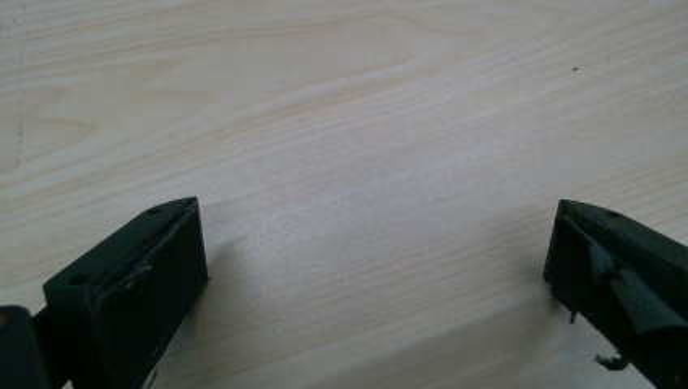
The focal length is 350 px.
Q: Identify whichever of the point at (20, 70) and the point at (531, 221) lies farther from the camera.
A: point at (20, 70)
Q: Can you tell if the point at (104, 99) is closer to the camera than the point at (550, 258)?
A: no
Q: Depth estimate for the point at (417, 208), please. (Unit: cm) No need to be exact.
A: 11
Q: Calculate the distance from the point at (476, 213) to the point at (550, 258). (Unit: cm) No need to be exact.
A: 3
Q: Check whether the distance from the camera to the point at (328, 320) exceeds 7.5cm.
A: yes
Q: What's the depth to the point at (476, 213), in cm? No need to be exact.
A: 11
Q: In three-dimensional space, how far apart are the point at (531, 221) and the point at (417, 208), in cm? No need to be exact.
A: 3
